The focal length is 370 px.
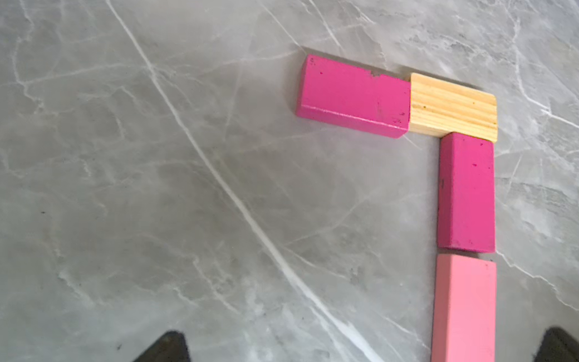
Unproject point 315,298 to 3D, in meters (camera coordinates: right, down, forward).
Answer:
(0.014, 0.052, 0.187)

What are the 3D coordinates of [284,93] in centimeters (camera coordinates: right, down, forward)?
(-0.1, -4.4, 19.9)

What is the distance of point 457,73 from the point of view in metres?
0.223

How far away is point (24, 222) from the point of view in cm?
17.2

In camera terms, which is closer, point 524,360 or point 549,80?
point 524,360

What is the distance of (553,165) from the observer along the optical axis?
22.5 centimetres

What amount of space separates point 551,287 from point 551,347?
0.164 meters

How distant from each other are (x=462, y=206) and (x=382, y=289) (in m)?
0.060

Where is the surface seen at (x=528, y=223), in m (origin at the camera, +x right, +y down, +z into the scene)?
(0.150, 0.026, 0.215)

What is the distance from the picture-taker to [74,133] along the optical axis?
0.180 meters

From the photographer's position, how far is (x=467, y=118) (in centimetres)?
20.2

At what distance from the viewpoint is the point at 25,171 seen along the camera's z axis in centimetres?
17.5

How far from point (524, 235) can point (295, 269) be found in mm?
144

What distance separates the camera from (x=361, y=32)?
0.214 meters

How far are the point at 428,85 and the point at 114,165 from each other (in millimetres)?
160

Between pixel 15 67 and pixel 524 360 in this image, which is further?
pixel 524 360

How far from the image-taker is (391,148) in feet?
0.676

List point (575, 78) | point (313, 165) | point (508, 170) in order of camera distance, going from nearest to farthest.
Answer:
point (313, 165)
point (508, 170)
point (575, 78)

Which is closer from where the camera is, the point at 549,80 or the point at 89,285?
the point at 89,285

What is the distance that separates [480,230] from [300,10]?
153mm

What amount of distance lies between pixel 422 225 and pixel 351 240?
1.71 inches

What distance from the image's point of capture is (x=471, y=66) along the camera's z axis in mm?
226

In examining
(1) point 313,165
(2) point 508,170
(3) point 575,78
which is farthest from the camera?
(3) point 575,78
